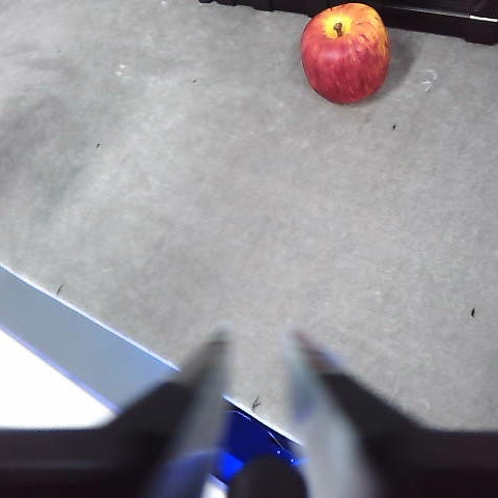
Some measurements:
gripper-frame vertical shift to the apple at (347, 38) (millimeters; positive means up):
91
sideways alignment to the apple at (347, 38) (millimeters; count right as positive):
68
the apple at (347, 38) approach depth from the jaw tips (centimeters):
28
